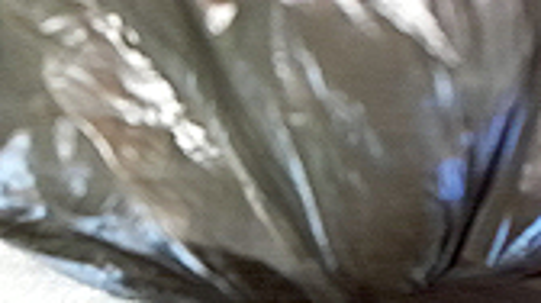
### depth of the surface at <40, 236>
Give it in centimeters. Round it.
13

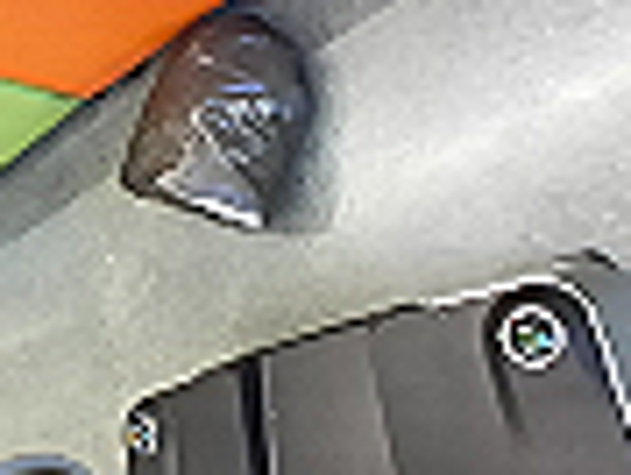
### depth of the surface at <272, 216>
Give it in centimeters. Round it.
111

